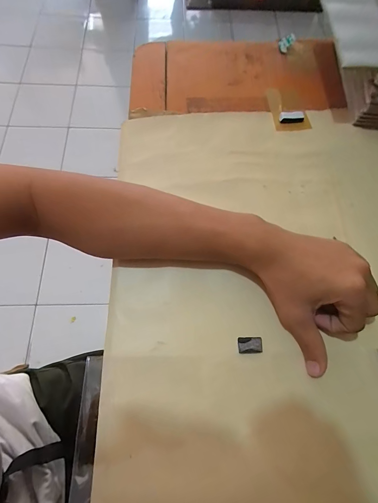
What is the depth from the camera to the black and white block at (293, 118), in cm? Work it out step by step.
Edges: (279, 117), (304, 116)
Physical size across the line of sight ~ 3.5 cm
Size in the image = sqrt((304 - 279)**2 + (117 - 116)**2) = 25 px
Focal length ~ 270 px
Distance from the camera = focal length * physical size / size in the image = 270 * 3.5 / 25 = 37.8 cm
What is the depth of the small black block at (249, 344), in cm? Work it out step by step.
Edges: (237, 345), (262, 345)
Physical size across the line of sight ~ 2.3 cm
Size in the image = 262 - 237 = 25 px
Distance from the camera = focal length * physical size / size in the image = 270 * 2.3 / 25 = 24.8 cm
